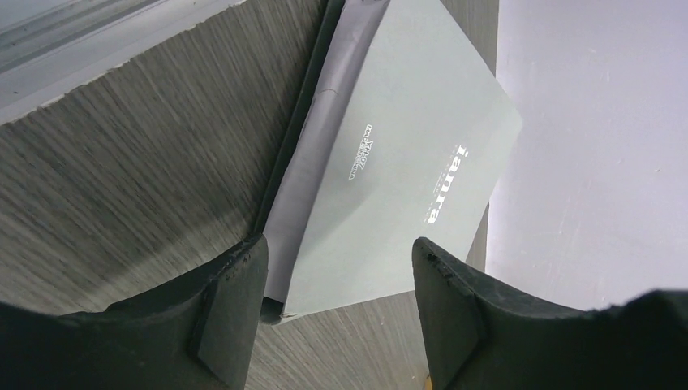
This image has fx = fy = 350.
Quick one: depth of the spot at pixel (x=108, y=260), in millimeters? The camera is 123 mm from the spot at pixel (x=108, y=260).
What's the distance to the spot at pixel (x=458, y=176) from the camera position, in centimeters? 24.5 cm, roughly.
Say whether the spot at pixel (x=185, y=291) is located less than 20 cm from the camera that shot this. yep
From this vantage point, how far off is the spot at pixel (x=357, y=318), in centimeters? The camera is 28.2 cm from the spot at pixel (x=357, y=318).
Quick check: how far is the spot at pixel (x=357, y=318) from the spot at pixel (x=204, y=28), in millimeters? Roughly 232 mm.
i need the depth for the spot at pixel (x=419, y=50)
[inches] About 6.4 in from the camera.
